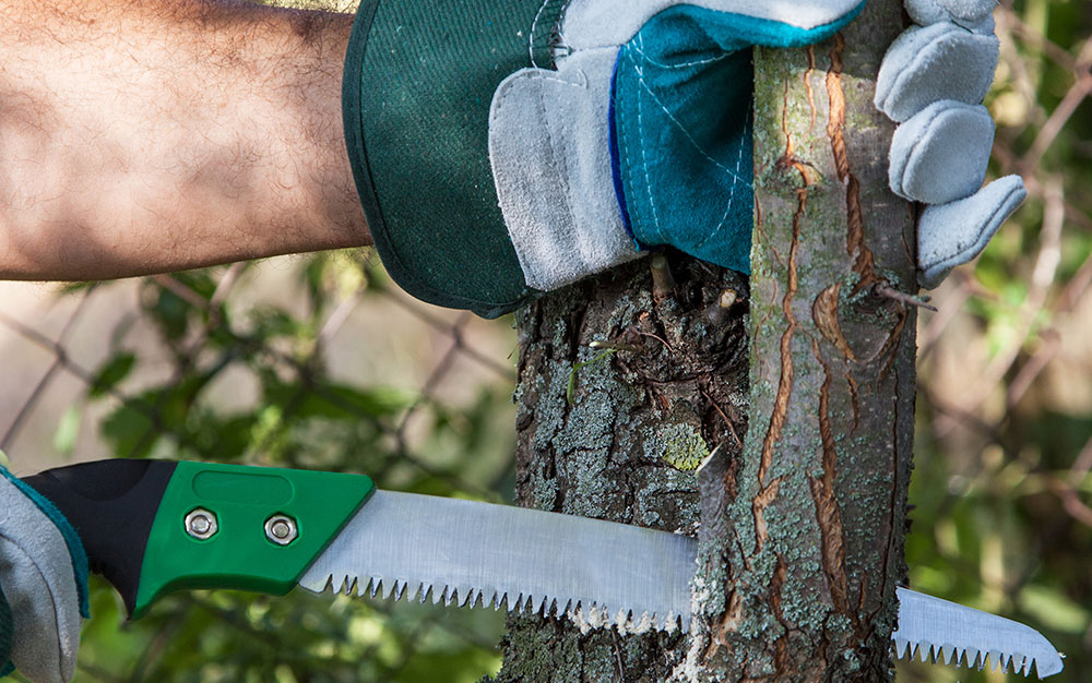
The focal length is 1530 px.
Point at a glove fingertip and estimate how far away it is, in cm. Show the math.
Position in the image: (963, 228)
Edge pixels: (918, 267), (1021, 178)
Apparent size = √((1021 − 918)² + (267 − 178)²) = 136 px
Actual size ≈ 3.1 cm
Depth = focal length × actual size ÷ apparent size = 1530 × 3.1 ÷ 136 = 34.9 cm
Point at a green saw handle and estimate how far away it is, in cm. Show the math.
Position in the image: (201, 522)
Edge pixels: (24, 479), (345, 522)
Apparent size = √((345 − 24)² + (522 − 479)²) = 324 px
Actual size ≈ 8.8 cm
Depth = focal length × actual size ÷ apparent size = 1530 × 8.8 ÷ 324 = 41.6 cm
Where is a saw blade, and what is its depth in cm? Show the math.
Position in the image: (600, 578)
Edge pixels: (337, 535), (1058, 655)
Apparent size = √((1058 − 337)² + (655 − 535)²) = 731 px
Actual size ≈ 20.0 cm
Depth = focal length × actual size ÷ apparent size = 1530 × 20.0 ÷ 731 = 41.9 cm
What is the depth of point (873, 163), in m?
0.352
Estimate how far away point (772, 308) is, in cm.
36.1
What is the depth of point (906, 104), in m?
0.347
